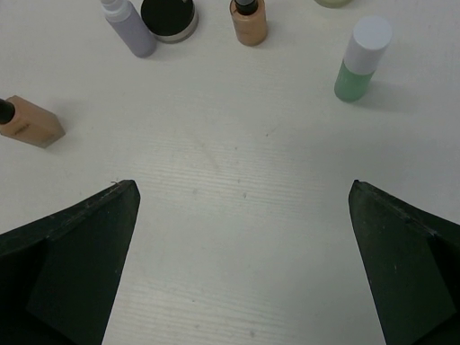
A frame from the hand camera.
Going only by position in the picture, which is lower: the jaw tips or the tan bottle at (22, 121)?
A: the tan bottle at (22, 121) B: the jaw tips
B

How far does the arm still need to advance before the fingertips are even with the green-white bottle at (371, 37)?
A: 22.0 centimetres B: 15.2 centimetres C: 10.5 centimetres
B

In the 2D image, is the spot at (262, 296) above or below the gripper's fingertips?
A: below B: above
A

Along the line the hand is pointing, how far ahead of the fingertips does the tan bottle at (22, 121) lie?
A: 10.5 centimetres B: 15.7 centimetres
B

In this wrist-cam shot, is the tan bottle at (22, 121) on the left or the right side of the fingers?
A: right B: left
B

